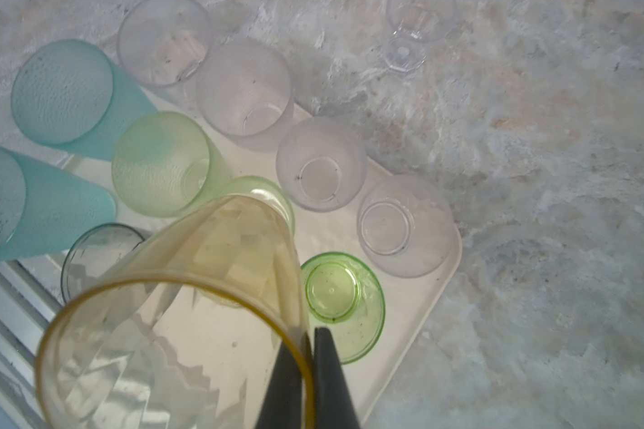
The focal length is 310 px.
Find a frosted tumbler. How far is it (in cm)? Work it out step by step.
Position in the image: (0, 205)
Edges: (7, 150), (21, 257)
Size in pixels = sqrt((21 - 7)^2 + (257 - 150)^2) = 108 px
Physical size ≈ 7.5 cm
Distance = focal length * physical size / size in pixels = 310 * 7.5 / 108 = 21.5 cm
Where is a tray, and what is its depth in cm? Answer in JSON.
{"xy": [324, 231], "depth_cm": 31.3}
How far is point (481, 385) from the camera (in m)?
0.284
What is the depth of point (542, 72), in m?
0.339
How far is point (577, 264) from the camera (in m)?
0.300
